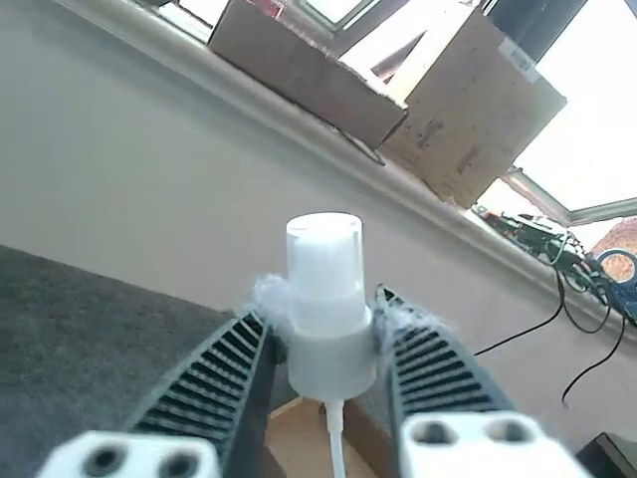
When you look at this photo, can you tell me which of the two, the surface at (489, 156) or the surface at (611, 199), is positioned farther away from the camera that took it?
the surface at (611, 199)
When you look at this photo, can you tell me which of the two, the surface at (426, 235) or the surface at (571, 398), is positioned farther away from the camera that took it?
the surface at (571, 398)
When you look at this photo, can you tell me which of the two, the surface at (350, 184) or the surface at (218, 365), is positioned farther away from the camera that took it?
the surface at (350, 184)
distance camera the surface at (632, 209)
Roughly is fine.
101 cm
